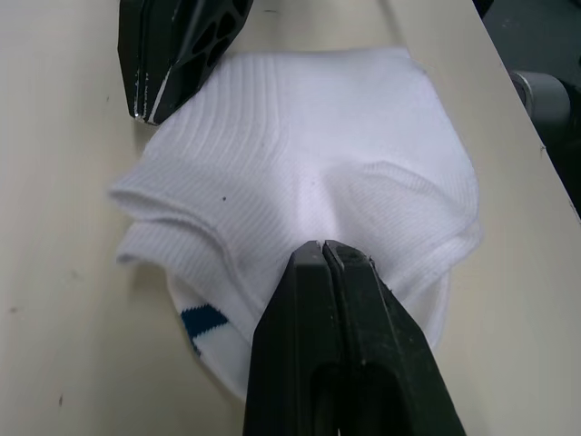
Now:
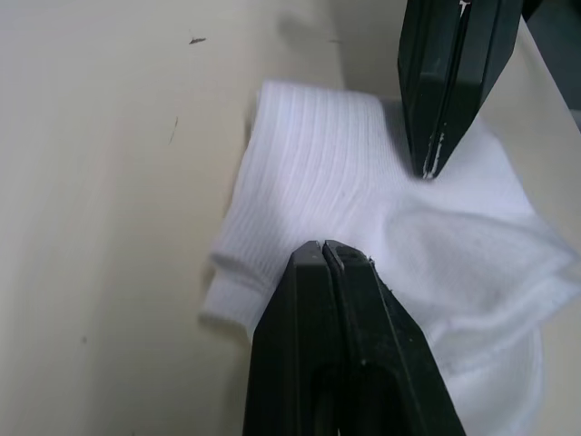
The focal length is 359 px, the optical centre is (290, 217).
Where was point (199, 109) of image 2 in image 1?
hidden
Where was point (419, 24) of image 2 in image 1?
out of view
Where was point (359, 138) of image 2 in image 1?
[278, 86]
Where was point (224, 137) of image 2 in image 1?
hidden
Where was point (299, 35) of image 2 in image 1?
out of view
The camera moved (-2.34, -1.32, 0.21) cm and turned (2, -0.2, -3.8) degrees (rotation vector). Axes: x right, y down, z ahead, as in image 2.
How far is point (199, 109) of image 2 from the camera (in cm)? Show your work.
Match in image 1: hidden, so can't triangulate
Depth by eye ≈ 14.3 cm
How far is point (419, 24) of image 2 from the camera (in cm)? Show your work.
Match in image 1: out of view, so can't triangulate
Depth by eye ≈ 10.6 cm
